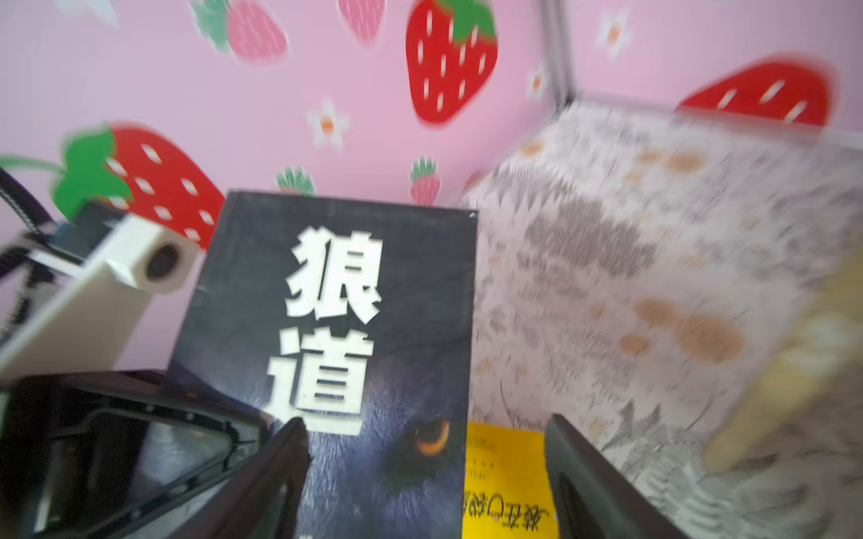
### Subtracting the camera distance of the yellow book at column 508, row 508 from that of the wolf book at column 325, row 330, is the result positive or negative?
negative

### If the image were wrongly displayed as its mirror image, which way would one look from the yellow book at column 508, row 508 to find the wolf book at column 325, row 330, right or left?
right

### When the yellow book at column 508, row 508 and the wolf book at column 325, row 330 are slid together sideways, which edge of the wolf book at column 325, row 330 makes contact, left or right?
right

